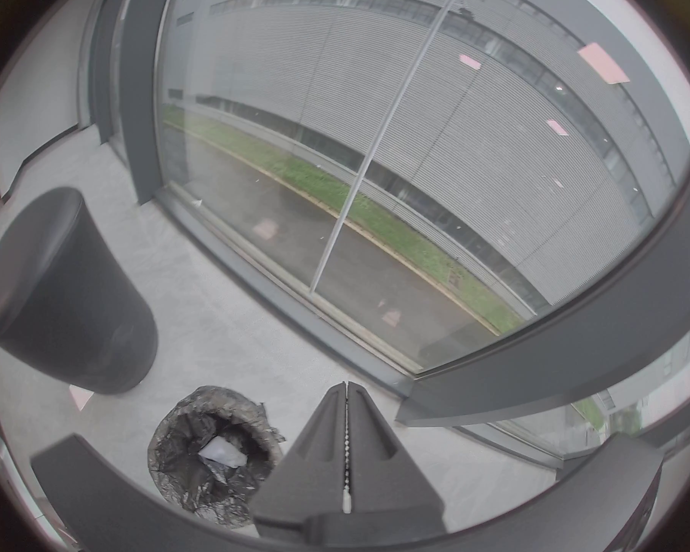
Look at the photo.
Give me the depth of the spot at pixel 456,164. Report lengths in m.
~0.262 m
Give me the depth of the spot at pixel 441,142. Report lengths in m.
~0.253 m
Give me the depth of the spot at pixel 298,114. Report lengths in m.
~0.322 m
